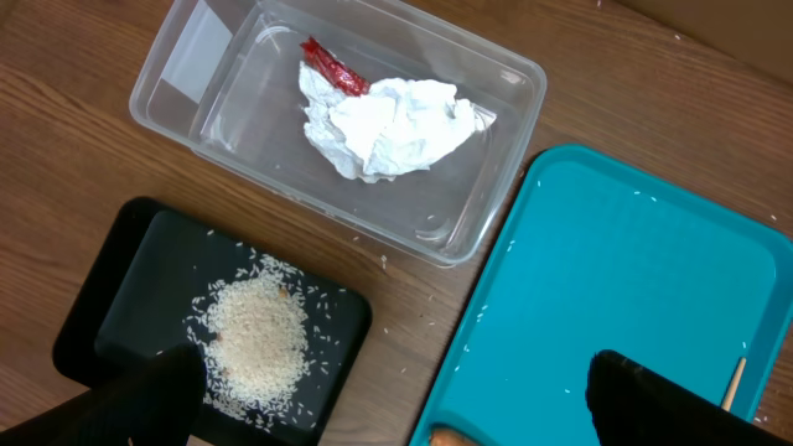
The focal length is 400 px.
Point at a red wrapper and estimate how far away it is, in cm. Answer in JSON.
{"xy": [342, 78], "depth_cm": 39.2}
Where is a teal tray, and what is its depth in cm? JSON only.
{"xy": [632, 270], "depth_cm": 42.3}
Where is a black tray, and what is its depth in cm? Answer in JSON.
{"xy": [164, 258], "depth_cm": 42.3}
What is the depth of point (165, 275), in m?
0.42
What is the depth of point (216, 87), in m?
0.42
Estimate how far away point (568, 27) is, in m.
0.45
